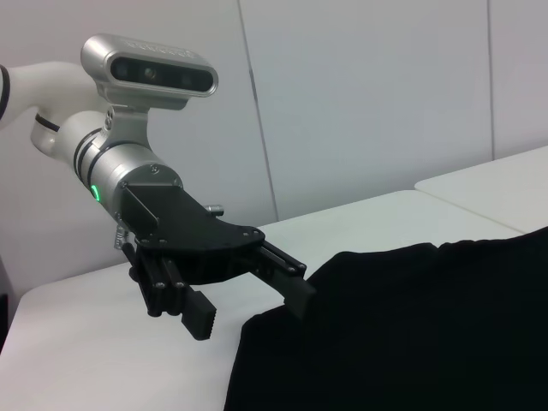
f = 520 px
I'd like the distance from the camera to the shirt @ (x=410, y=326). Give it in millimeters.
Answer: 461
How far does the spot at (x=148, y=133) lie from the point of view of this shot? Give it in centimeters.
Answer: 77.0
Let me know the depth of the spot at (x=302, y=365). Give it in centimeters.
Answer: 43.9
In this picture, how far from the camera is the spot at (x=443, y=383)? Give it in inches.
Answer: 15.4
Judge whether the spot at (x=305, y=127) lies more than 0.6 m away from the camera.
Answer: yes
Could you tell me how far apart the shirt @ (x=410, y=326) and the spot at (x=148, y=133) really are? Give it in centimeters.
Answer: 48.8
